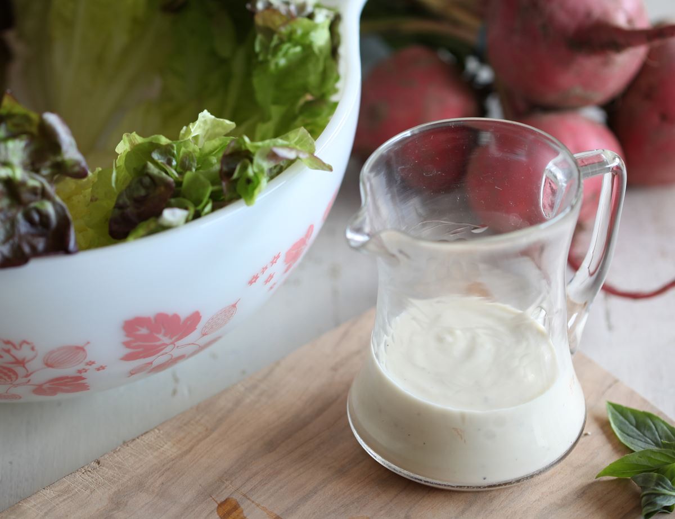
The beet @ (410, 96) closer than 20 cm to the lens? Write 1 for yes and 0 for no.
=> 0
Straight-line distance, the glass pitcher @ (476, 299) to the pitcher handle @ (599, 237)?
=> About 5 cm.
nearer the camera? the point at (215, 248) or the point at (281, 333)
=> The point at (215, 248).
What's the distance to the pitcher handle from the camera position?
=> About 36 cm.
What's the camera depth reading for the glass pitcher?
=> About 34 cm.
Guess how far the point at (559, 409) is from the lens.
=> About 35 cm.
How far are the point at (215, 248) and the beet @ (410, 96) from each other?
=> About 17 cm.
